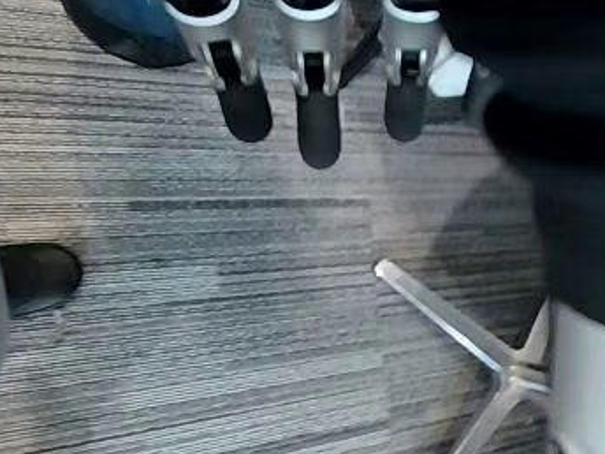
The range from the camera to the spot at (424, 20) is 13 cm.
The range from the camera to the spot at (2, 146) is 55 cm.
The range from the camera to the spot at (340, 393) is 62 cm.
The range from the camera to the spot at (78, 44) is 58 cm.
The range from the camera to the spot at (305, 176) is 64 cm.
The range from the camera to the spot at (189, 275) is 59 cm.
